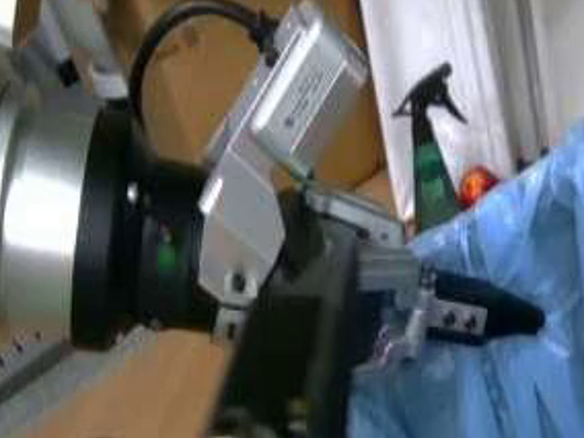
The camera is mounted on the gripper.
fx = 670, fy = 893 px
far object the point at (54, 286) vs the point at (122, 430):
point at (122, 430)
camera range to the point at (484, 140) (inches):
39.9
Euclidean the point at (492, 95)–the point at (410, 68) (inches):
5.2
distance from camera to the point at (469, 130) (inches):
39.4
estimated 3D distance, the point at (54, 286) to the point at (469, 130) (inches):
32.9
